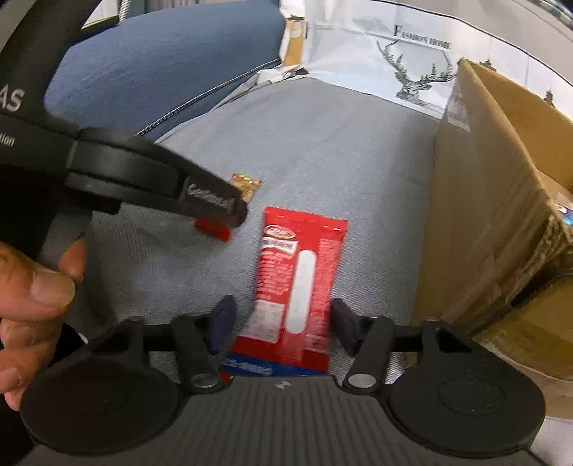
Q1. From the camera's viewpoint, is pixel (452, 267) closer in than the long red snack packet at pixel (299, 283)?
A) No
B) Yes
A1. B

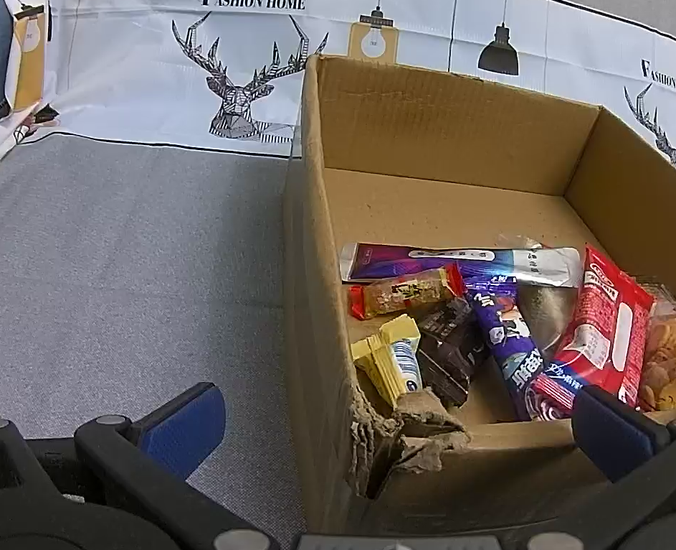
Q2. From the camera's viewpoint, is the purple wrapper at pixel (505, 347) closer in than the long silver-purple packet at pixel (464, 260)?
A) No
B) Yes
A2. B

